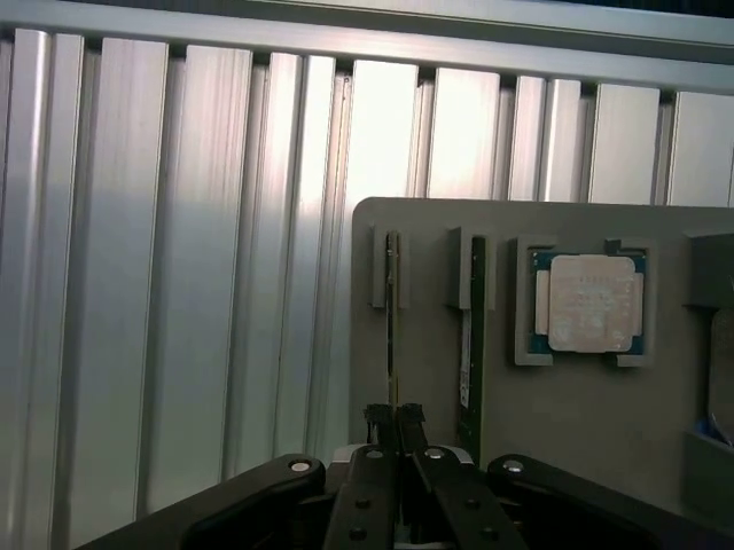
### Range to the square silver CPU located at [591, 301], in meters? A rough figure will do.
The square silver CPU located at [591, 301] appears at a camera distance of 0.20 m.

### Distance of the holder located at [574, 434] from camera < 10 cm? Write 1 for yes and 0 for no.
0

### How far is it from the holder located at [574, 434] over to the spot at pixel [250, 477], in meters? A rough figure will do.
The vector from the holder located at [574, 434] to the spot at pixel [250, 477] has a length of 0.17 m.

